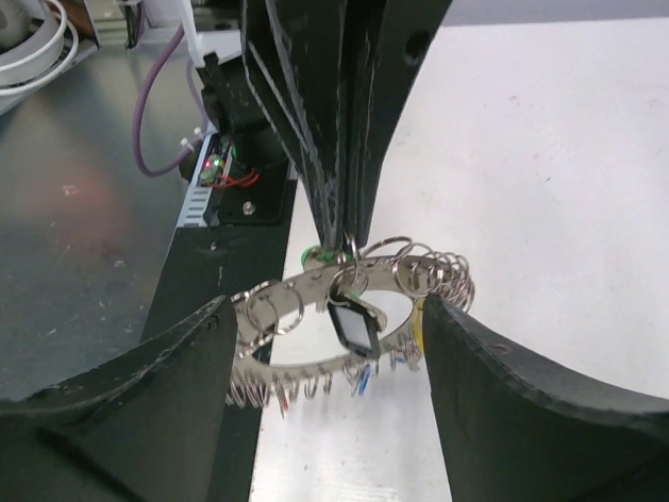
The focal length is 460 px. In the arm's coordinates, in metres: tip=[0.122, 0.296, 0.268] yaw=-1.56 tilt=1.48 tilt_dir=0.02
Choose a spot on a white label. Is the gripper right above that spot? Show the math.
White label: at (352, 327)
Spot straight below the gripper: (363, 455)
Offset right in the picture ≈ 0.006 m, after correcting for the viewing angle (in raw pixels, the point is left of the landing spot)
Offset up in the picture ≈ 0.006 m
Picture right, in the arm's axes = (cos(yaw), sin(yaw)) = (cos(-1.56), sin(-1.56)) = (0.011, -1.000)
Picture up, in the arm's axes = (-sin(yaw), cos(yaw)) = (1.000, 0.011)
Move = offset right · picture right + offset up · picture up = 0.006 · (0.011, -1.000) + 0.006 · (1.000, 0.011) = (0.006, -0.006) m
New position = tip + move = (0.122, 0.296) + (0.006, -0.006) = (0.128, 0.290) m
Length of the move = √(0.006² + (-0.006)²) = 0.008 m
Lined up (within 0.02 m)? 0.008 < 0.02, so yes
